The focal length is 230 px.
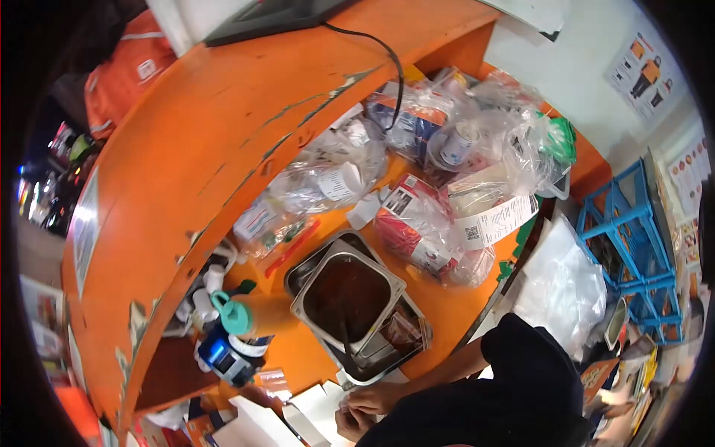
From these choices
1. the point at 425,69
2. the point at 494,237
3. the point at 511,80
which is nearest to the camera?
the point at 494,237

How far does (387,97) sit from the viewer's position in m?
0.433

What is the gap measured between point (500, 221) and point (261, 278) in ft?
1.785

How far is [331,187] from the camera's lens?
0.352m

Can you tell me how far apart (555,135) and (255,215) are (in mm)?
852

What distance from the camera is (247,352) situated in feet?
1.354

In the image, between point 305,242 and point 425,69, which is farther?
point 425,69

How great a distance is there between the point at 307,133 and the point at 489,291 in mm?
505

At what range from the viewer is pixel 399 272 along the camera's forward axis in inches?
20.29

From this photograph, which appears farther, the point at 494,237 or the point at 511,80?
the point at 511,80

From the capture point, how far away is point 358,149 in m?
0.431

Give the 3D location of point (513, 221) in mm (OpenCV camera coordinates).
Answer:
(244, -20, 331)

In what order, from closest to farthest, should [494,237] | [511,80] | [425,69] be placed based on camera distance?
[494,237], [511,80], [425,69]

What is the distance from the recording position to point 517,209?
1.084ft

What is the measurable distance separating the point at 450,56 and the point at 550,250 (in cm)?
71.3

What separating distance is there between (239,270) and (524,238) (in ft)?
2.529

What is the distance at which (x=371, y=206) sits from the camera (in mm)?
530

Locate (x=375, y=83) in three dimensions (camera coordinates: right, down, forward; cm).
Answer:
(0.6, -14.7, 19.3)

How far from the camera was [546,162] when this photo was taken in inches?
9.83

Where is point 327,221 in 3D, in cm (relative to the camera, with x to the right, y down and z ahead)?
(-10.0, -2.6, 54.7)

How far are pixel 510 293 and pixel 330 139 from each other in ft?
1.772

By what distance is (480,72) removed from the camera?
552 mm
